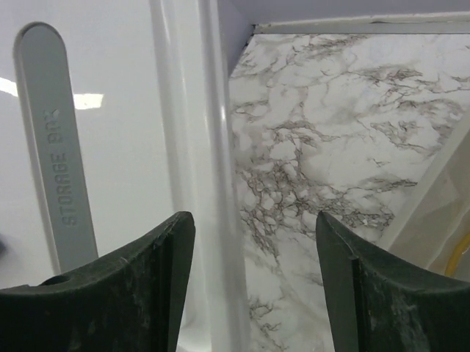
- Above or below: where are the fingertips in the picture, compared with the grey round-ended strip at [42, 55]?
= below
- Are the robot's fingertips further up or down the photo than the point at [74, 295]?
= up
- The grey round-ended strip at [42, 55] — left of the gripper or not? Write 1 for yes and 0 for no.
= 1
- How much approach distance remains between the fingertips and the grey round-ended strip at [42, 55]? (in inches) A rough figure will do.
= 4
